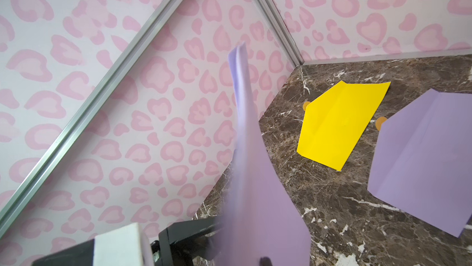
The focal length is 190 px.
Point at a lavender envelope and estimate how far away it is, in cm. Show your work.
Position in the image: (445, 143)
Edges: (402, 210), (471, 94)
Apparent size = sqrt((471 - 402)^2 + (210 - 94)^2) = 135 px
True size: about 21.7 cm
Depth = focal length * true size / apparent size = 190 * 21.7 / 135 = 30.5 cm
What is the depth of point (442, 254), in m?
0.25
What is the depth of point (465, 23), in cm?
34.9
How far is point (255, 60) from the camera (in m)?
0.66
